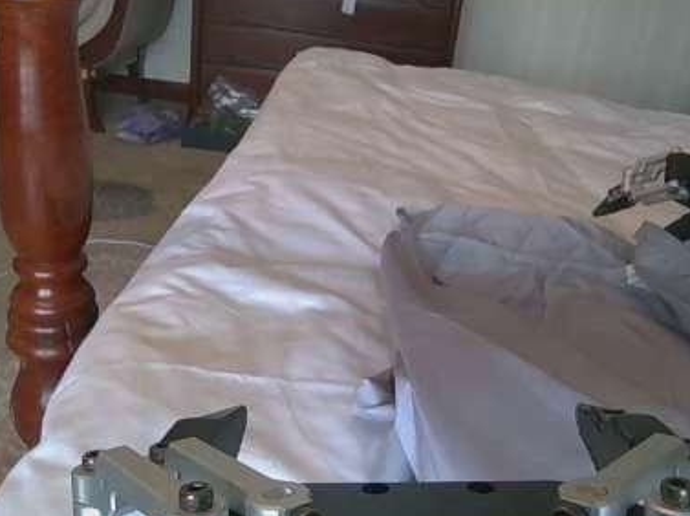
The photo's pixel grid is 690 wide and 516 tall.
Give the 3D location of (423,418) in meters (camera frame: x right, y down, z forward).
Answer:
(0.040, 0.081, 0.366)

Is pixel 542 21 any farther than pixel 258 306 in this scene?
Yes

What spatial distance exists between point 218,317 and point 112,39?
8.857ft

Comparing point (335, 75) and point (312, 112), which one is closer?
point (312, 112)

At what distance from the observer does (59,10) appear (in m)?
0.699

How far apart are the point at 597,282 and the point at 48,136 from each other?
562 millimetres

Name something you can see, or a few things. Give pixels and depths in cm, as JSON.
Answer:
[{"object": "shirt", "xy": [593, 319], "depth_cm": 62.2}]

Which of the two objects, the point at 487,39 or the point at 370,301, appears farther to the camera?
the point at 487,39

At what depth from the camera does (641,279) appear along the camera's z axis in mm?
637

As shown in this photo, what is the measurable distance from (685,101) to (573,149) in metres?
2.915

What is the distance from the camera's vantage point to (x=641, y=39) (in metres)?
3.601

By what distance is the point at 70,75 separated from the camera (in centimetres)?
73.4

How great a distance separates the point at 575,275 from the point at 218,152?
2.523m

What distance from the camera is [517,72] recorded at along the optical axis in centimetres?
368.1

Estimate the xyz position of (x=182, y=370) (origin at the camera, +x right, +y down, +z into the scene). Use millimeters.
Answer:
(-108, 75, 485)

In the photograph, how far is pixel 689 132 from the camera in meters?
1.567

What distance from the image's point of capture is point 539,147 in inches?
47.44

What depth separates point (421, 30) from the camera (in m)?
3.149
